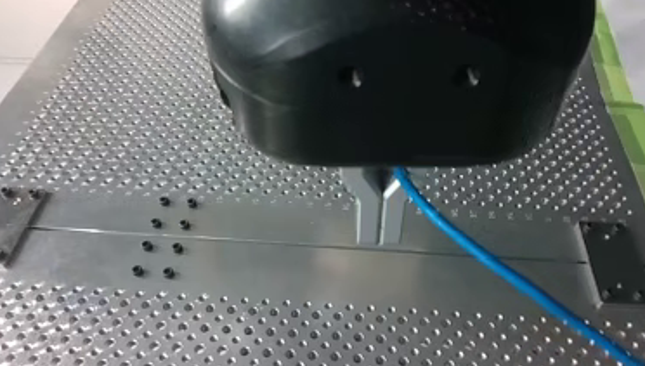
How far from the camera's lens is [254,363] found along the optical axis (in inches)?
18.08

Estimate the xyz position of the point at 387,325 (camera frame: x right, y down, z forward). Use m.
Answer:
(0.060, 0.131, 0.478)

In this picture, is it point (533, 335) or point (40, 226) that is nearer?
point (533, 335)

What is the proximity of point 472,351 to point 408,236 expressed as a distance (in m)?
0.14

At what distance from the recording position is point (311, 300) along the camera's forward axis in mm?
497

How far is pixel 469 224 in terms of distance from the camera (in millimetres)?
559

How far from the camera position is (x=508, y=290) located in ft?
1.66

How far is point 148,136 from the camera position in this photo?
65.4 cm

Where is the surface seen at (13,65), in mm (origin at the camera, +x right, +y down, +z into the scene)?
(-431, -164, 760)

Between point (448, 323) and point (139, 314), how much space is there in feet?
0.94

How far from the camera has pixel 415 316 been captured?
485 millimetres

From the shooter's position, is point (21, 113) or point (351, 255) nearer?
point (351, 255)

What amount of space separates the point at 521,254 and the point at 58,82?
62.6 cm

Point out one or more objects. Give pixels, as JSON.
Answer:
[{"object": "blue cable", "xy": [503, 271]}]

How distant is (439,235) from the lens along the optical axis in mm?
550

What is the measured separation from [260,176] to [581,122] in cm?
41.3

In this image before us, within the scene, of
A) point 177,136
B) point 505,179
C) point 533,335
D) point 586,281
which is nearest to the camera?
point 533,335

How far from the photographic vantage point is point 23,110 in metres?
0.69
